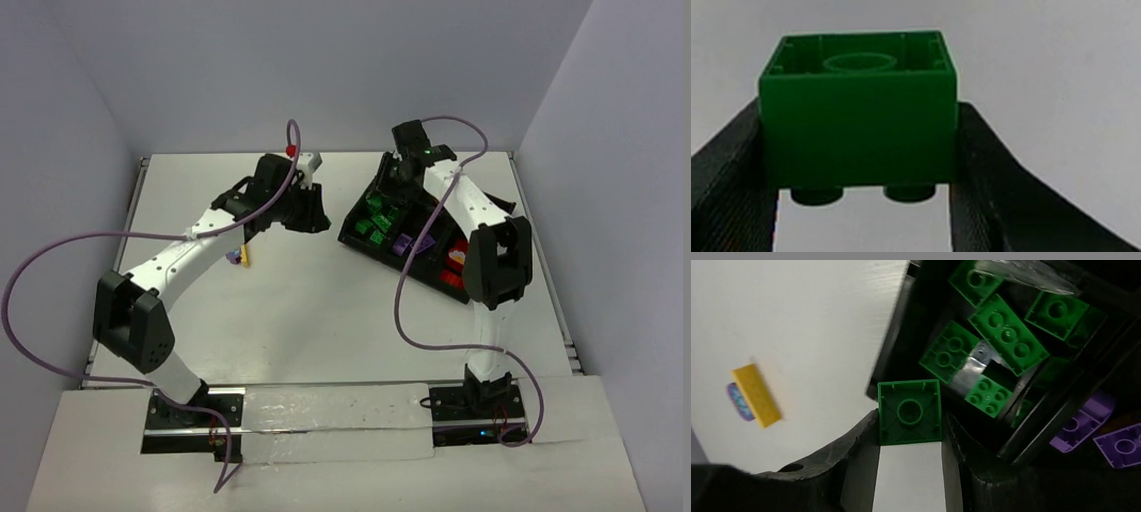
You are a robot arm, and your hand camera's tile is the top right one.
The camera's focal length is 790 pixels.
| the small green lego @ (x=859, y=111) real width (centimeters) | 3.3 |
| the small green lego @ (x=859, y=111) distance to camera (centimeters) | 12.9 |
